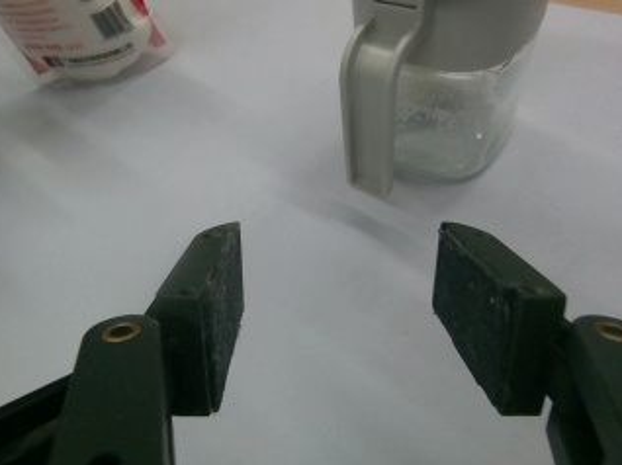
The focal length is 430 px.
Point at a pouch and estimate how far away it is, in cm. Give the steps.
Pixel: (73, 30)
Endpoints: (6, 42), (167, 42)
Span in the image = 167 − 6 = 161 px
Physical span ≈ 11.5 cm
Distance from the camera = focal length × physical span ÷ span in the image = 430 × 11.5 ÷ 161 = 30.7 cm
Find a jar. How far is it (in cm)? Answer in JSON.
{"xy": [446, 96], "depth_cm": 18.6}
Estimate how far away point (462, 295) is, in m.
0.090
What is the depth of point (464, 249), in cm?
8.9
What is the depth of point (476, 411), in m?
0.157
